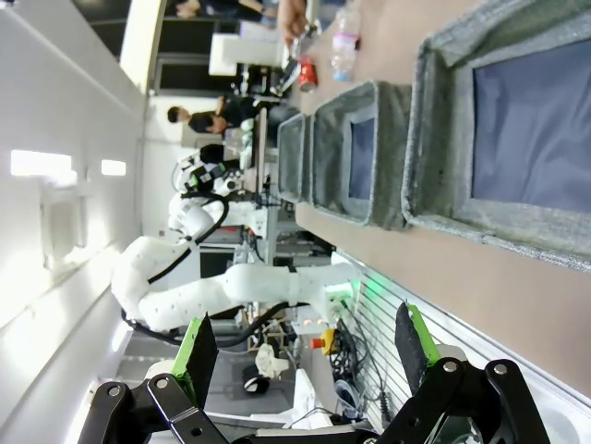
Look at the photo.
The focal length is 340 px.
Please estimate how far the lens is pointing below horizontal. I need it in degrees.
14 degrees

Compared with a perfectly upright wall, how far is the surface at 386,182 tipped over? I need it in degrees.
9 degrees

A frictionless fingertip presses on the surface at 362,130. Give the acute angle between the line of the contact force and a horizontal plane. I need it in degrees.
86 degrees

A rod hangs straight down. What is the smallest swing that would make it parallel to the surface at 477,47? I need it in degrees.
5 degrees

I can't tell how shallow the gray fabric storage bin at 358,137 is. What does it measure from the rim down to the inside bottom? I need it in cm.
8 centimetres

